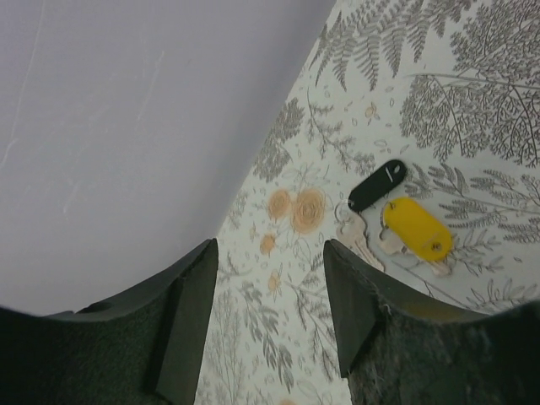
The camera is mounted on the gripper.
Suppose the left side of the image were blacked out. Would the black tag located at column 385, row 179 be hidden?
No.
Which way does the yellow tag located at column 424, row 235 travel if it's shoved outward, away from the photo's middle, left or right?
Right.
